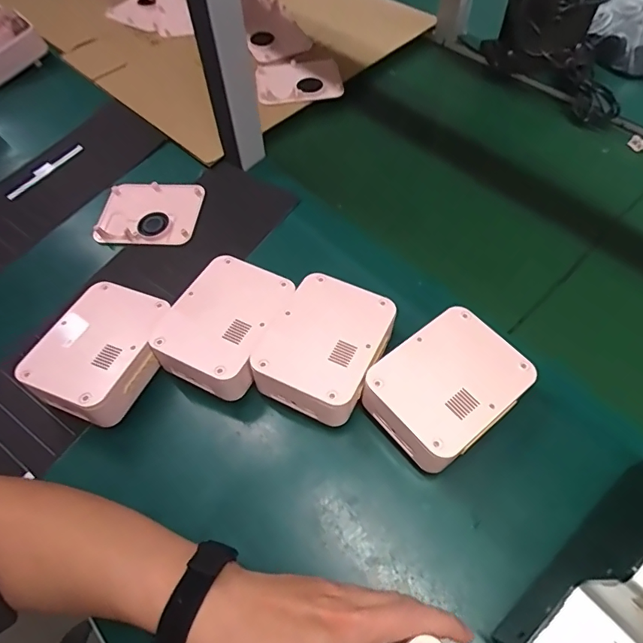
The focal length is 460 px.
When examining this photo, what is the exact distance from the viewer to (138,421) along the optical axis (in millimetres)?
444

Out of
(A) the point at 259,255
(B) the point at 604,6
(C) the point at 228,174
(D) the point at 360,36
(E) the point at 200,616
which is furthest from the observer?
(D) the point at 360,36

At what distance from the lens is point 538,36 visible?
0.666 m

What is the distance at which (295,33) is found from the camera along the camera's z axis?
29.29 inches

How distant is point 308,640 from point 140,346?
0.915 ft

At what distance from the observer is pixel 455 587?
0.363 metres

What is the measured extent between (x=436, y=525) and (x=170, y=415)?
0.264 metres

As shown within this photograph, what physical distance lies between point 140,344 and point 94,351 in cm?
4.3

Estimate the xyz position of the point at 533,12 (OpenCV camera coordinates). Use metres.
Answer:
(0.300, -0.438, 0.658)

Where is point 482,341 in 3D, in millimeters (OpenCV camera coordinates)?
(145, 18, 416)

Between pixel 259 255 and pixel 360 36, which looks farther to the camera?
pixel 360 36

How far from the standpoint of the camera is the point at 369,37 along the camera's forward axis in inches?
32.42

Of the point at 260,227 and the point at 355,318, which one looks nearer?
the point at 355,318

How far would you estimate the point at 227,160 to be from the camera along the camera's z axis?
60.8 centimetres

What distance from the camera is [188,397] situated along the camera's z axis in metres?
0.460

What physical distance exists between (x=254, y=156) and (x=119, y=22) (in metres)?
0.432

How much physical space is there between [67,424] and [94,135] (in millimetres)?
433

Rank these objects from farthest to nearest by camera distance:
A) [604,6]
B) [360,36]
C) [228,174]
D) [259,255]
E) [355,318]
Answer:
[360,36] > [604,6] > [228,174] > [259,255] > [355,318]

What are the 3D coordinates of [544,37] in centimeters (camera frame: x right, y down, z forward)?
(32.5, -41.5, 67.9)

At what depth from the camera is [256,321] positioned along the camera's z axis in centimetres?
43.6

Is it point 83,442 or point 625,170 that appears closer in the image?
point 83,442

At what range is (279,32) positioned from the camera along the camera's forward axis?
0.767 m

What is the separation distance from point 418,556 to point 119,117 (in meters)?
0.669
